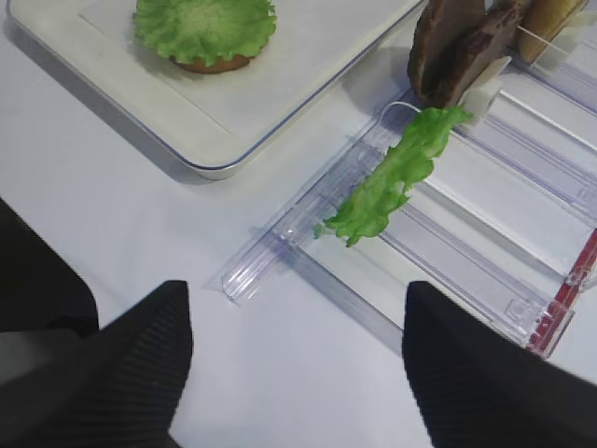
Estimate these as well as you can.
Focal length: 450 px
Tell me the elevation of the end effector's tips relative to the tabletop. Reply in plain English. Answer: To bring its tips level with the tabletop, the hand must descend 165mm.
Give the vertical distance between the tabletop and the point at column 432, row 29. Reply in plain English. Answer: Relative to the tabletop, the height of the point at column 432, row 29 is 83mm.
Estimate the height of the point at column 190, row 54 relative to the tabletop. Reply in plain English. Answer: The point at column 190, row 54 is 24mm above the tabletop.
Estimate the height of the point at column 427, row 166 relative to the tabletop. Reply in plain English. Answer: Relative to the tabletop, the height of the point at column 427, row 166 is 107mm.
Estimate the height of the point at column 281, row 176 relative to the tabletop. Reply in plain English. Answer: Relative to the tabletop, the height of the point at column 281, row 176 is 0mm.
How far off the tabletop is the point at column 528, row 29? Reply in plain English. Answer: Measured up from the tabletop, the point at column 528, row 29 is at 45mm.
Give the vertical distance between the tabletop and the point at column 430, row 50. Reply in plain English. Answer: Measured up from the tabletop, the point at column 430, row 50 is at 70mm.
